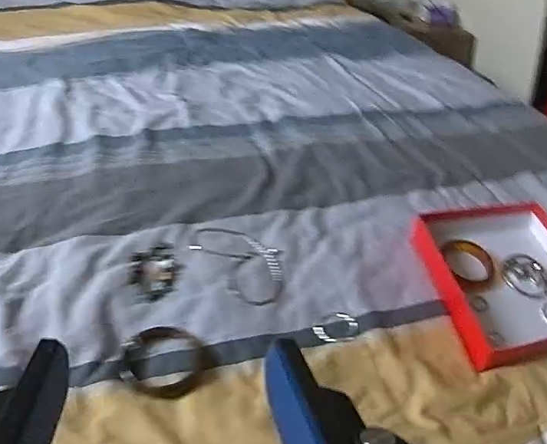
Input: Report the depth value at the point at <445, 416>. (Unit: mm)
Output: About 381 millimetres
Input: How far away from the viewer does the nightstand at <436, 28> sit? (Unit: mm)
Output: About 1904 millimetres
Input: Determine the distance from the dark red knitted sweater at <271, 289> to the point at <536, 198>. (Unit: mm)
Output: Dark red knitted sweater not visible
